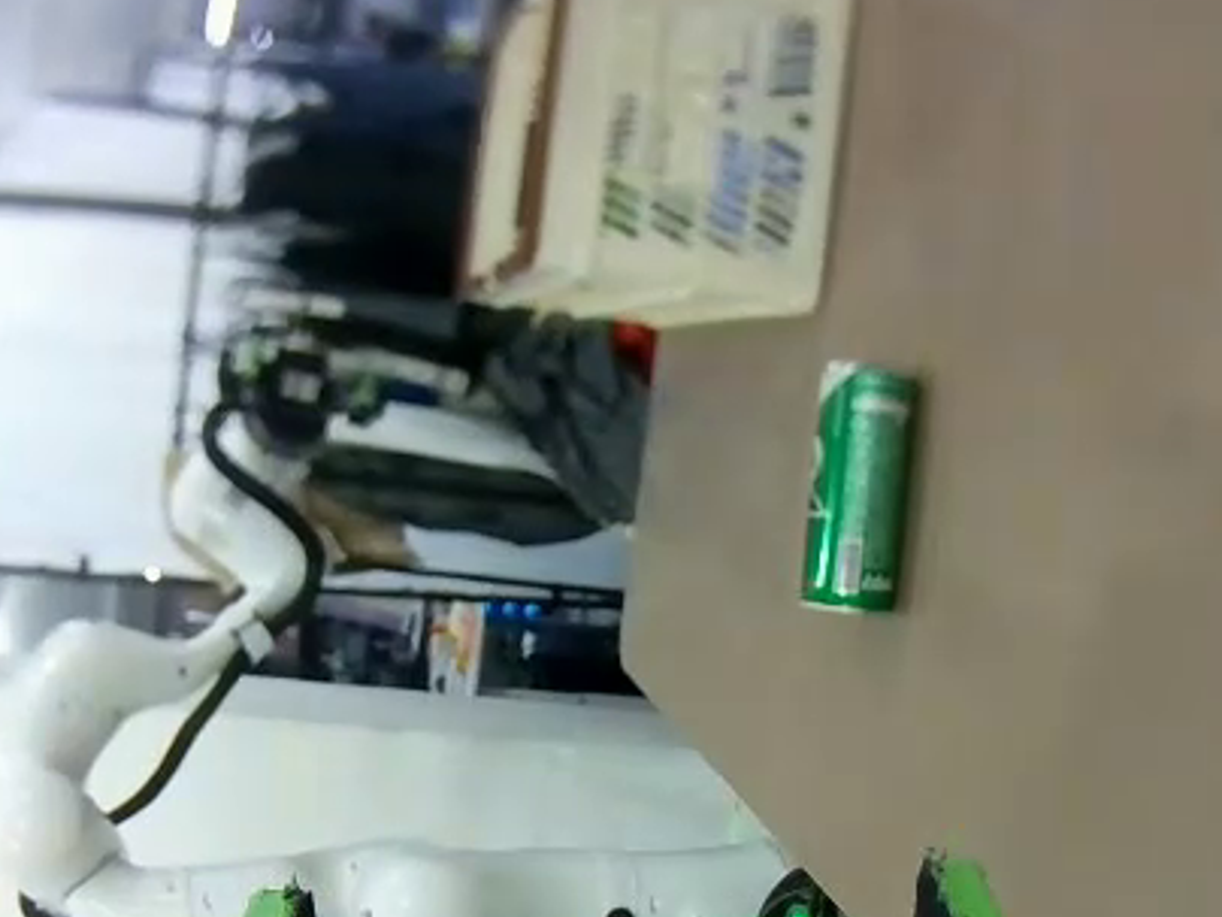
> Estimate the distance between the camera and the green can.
58.1 centimetres
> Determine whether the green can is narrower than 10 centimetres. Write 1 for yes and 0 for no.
1
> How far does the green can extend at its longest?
13.1 centimetres
